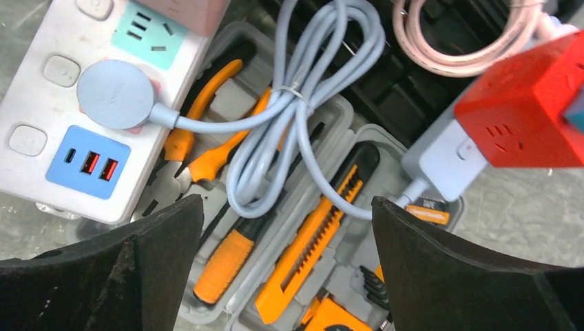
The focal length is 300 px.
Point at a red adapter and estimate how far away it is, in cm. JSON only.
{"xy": [509, 109], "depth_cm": 17.4}
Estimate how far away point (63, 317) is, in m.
0.064
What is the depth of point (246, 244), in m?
0.219
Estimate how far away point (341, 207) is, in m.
0.199
